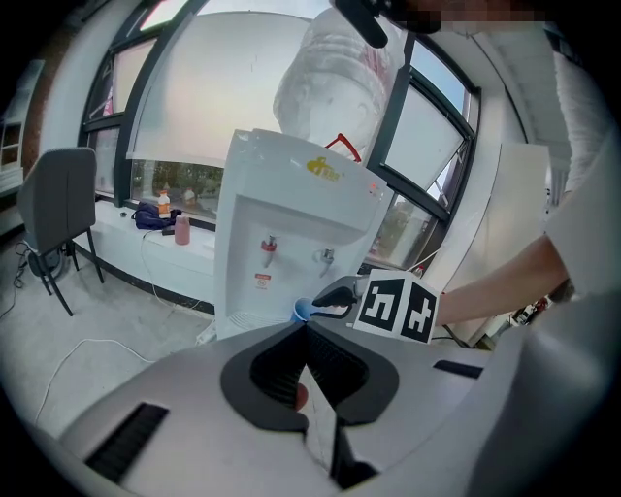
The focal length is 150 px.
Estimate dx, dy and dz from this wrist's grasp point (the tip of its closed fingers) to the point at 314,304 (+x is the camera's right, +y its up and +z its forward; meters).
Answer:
(0.001, -0.049, 0.151)

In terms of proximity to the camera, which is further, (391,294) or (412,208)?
(412,208)

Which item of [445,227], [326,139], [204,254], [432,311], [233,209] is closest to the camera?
[432,311]

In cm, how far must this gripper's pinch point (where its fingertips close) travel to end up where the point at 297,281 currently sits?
21.4

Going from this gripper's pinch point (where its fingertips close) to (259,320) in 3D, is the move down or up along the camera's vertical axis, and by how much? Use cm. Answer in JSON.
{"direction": "down", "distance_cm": 12.3}

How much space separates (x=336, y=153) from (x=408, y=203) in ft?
3.960

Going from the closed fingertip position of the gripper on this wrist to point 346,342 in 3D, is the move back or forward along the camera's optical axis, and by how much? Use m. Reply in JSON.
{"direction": "back", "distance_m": 0.036}

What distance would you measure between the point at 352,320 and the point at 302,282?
15.7 centimetres

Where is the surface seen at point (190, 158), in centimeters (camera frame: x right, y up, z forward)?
(-70.5, 53.8, 64.1)

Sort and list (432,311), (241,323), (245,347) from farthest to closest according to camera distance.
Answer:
(241,323) → (432,311) → (245,347)

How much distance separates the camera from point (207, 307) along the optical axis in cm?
65.2

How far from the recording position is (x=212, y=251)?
0.610m

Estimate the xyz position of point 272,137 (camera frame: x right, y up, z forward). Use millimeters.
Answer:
(-51, 153, 168)

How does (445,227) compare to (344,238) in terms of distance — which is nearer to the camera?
(344,238)

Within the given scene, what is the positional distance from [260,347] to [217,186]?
1.013m

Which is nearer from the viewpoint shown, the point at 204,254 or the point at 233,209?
the point at 233,209

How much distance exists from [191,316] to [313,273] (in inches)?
30.61

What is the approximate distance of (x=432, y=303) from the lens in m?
0.121

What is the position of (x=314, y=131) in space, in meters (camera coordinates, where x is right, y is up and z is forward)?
(0.010, 0.221, 0.230)

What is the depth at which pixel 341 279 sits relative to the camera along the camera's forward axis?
249 millimetres

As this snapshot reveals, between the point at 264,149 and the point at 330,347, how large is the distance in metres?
0.230

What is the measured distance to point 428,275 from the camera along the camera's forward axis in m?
1.173

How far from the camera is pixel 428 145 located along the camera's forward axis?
0.821m

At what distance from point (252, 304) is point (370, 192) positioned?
1.136ft

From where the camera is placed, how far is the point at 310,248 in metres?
0.293

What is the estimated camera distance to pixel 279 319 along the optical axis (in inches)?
13.89

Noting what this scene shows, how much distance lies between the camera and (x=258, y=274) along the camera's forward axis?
29.5 centimetres
